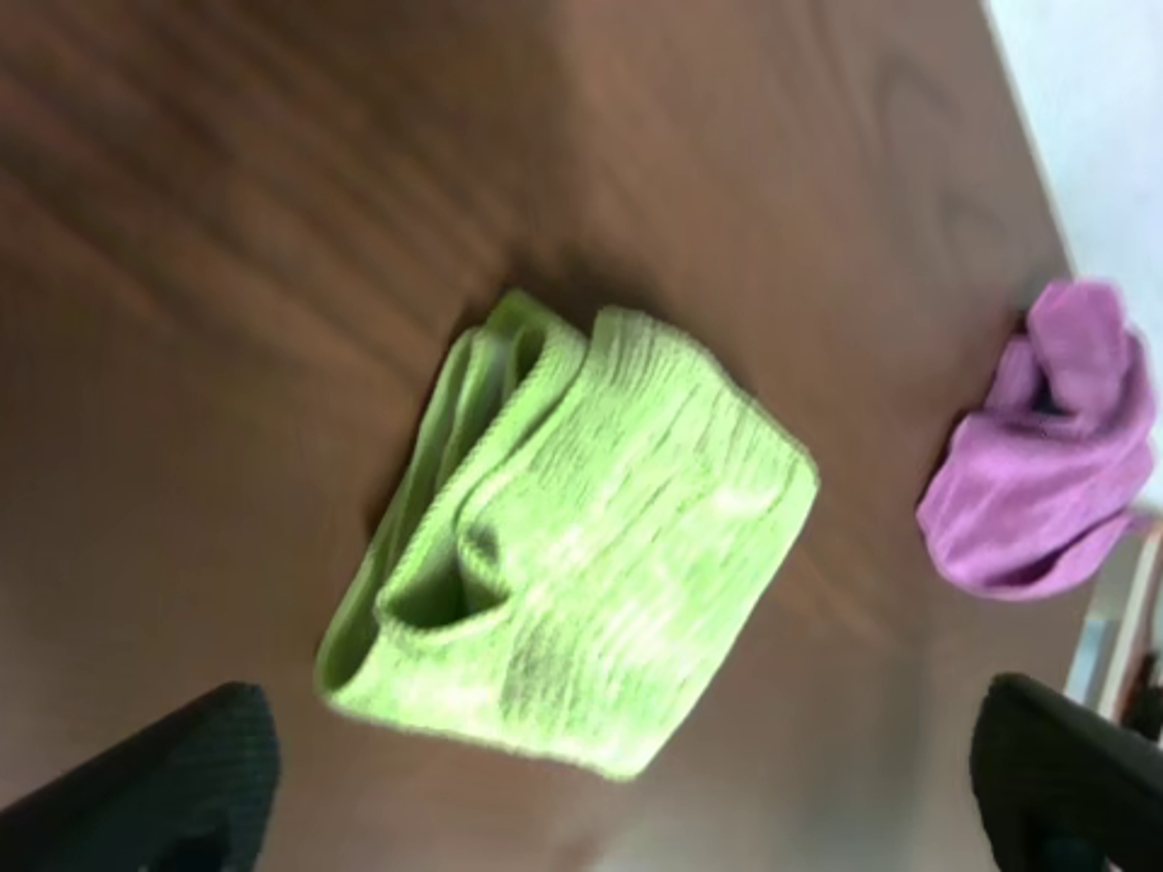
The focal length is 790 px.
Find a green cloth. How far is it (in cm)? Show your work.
Location: (589, 529)
Edge pixels: (491, 745), (673, 330)
Apparent size = √((673 - 491)² + (745 - 330)²) = 453 px
Actual size ≈ 12.6 cm
Depth = focal length · actual size / apparent size = 790 · 12.6 / 453 = 22.0 cm
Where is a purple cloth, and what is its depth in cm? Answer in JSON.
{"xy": [1047, 468], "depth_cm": 51.1}
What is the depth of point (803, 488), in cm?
27.2
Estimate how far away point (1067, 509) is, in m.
0.54
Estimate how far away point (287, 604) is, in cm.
20.3
